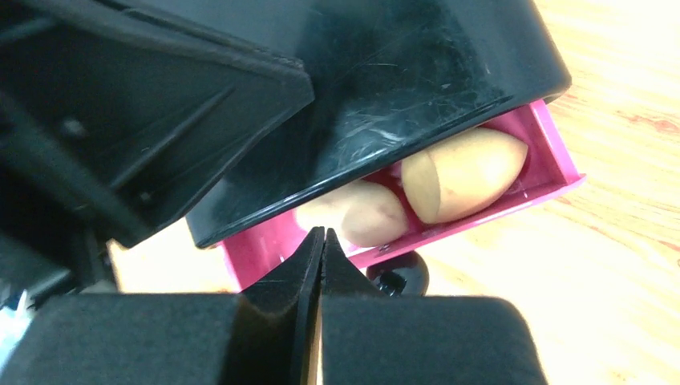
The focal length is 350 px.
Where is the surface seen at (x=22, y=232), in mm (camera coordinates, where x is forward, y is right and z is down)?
(79, -72, 10)

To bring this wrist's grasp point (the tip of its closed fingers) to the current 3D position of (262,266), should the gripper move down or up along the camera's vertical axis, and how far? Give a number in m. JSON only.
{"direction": "down", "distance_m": 0.027}

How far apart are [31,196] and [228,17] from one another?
4.36 inches

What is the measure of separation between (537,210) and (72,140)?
302mm

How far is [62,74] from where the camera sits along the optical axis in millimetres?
81

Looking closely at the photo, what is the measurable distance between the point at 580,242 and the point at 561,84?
0.204 metres

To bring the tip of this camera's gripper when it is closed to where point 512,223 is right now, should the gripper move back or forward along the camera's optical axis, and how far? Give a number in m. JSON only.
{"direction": "forward", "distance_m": 0.137}

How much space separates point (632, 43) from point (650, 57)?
16mm

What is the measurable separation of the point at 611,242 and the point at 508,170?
0.190m

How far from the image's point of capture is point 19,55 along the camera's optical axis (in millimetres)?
74

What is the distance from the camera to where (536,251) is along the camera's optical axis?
0.281 metres

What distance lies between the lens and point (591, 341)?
271 mm

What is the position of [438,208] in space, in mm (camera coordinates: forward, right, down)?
(145, 43, 8)

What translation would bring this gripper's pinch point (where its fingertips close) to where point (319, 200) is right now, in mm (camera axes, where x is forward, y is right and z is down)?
(18, -2, -15)

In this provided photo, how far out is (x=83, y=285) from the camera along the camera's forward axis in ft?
0.286

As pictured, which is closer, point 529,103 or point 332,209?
point 529,103

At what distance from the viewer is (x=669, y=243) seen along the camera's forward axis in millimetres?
250

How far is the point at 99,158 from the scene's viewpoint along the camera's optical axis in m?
0.096

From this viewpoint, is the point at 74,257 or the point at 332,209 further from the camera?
the point at 332,209

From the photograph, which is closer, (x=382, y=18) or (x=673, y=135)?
(x=382, y=18)

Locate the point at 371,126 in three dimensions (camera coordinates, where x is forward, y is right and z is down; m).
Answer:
(0.135, 0.014, -0.025)

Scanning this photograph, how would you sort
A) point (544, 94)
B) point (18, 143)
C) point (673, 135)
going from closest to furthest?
1. point (18, 143)
2. point (544, 94)
3. point (673, 135)

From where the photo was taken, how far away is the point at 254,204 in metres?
0.157

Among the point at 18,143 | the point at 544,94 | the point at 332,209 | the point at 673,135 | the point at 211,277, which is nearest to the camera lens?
the point at 18,143

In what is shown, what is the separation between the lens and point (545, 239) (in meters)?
0.278

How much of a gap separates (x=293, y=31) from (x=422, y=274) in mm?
126

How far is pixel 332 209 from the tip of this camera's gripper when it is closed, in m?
0.021
